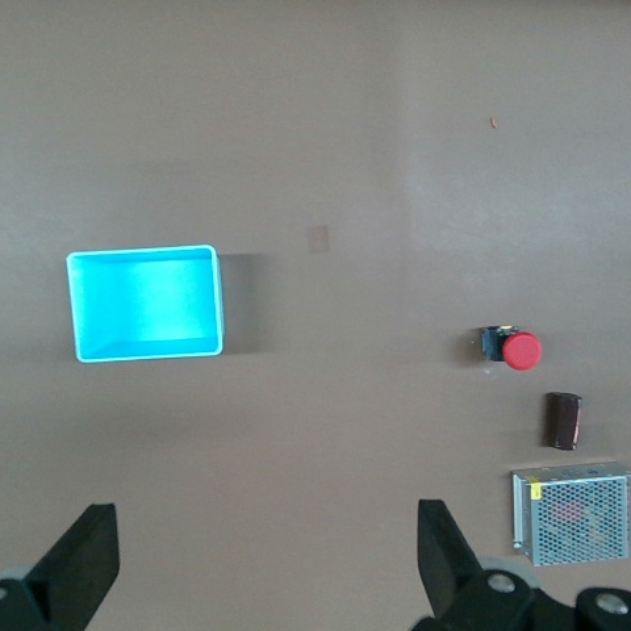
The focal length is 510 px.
The z-distance from the camera to the round red cap is 20 inches.
